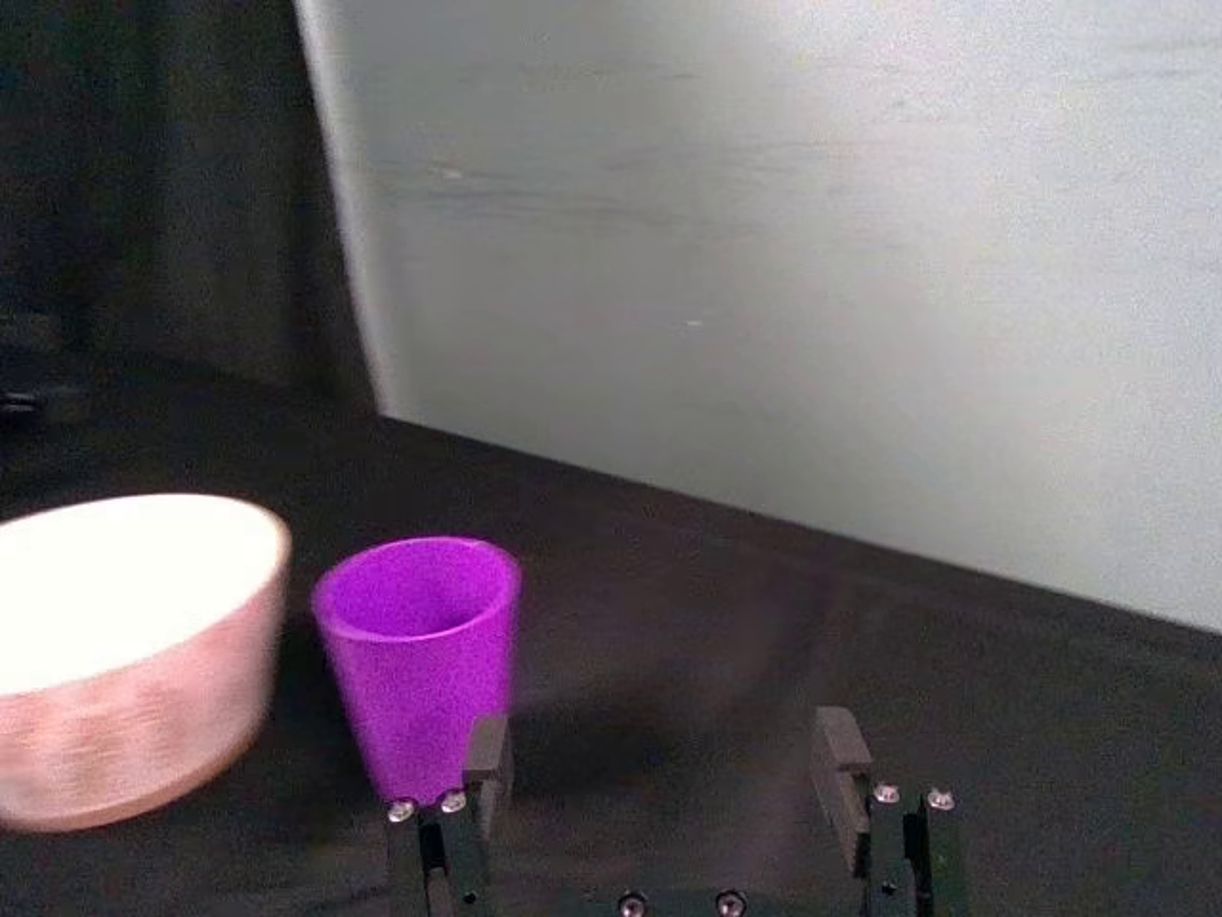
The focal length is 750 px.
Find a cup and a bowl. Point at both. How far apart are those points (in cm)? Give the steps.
Cup: at (417, 612), depth: about 28.7 cm
Bowl: at (142, 602), depth: about 32.7 cm
Offset across the image: about 13.2 cm
Depth offset = 32.7 - 28.7 = 4.0 cm
Straight-line distance = sqrt(offset across the image^2 + depth offset^2) = sqrt(13.2^2 + 4.0^2) = 13.8 cm
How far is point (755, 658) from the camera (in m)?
0.35
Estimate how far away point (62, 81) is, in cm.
75.6
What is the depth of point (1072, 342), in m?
0.61
